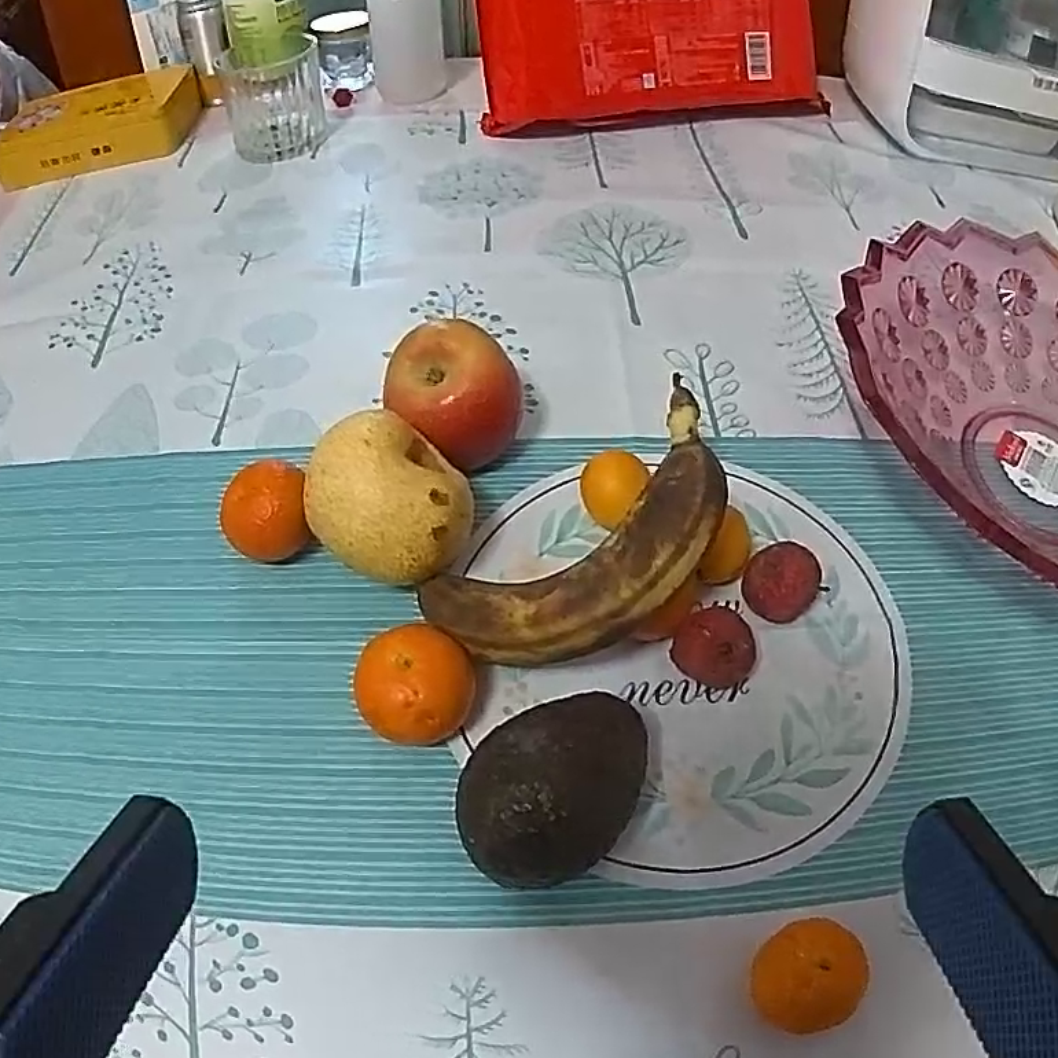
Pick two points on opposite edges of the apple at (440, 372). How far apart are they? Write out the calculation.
Actual span ≈ 6.8 cm
Edges: (401, 338), (514, 435)
Span in the image = √((514 − 401)² + (435 − 338)²) = 149 px
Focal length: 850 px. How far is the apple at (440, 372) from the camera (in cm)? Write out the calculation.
Depth = focal length × actual span ÷ span in the image = 850 × 6.8 ÷ 149 = 38.8 cm
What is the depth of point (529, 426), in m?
0.416
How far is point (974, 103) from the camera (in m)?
0.547
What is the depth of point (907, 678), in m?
0.336
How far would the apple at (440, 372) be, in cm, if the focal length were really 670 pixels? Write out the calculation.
Depth = focal length × actual span ÷ span in the image = 670 × 6.8 ÷ 149 = 30.6 cm
